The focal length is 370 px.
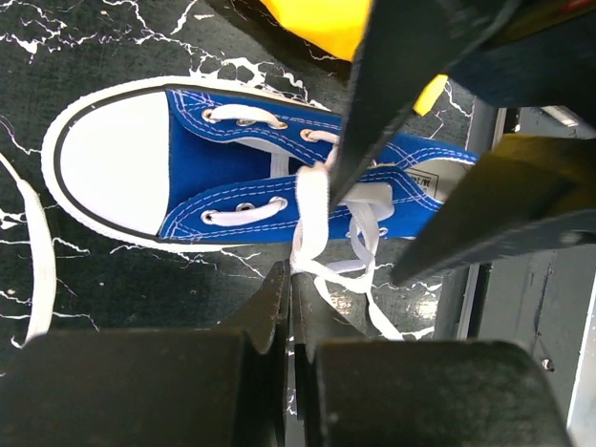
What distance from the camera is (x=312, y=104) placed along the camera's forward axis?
236 millimetres

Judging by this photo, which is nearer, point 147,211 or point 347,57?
point 147,211

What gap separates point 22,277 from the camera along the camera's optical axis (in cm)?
19.4

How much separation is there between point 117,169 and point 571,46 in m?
0.165

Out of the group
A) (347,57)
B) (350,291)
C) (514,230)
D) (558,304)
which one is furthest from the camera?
(558,304)

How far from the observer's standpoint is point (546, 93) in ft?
0.317

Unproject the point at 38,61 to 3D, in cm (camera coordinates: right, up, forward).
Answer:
(-13.2, 8.2, 18.7)

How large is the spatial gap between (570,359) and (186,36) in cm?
40.2

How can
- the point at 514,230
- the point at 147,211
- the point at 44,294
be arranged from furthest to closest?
the point at 44,294 > the point at 147,211 > the point at 514,230

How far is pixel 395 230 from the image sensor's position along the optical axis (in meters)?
0.216

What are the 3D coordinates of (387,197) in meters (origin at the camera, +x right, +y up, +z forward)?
(0.041, 0.012, 0.173)

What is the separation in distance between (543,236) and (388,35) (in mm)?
74

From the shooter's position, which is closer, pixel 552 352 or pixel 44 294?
pixel 44 294

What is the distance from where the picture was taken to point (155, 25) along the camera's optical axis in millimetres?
203

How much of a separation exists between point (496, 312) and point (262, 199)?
0.765 feet

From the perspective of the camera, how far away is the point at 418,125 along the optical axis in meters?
0.263

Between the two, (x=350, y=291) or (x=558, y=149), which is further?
(x=350, y=291)

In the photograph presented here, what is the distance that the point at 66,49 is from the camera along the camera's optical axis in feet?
0.626

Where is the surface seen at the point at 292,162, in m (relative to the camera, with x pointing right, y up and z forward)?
(-0.003, 0.031, 0.189)

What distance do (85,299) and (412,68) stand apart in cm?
20.3

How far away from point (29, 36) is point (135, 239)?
115mm

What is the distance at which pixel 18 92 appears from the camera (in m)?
0.186

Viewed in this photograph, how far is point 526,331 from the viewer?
312mm
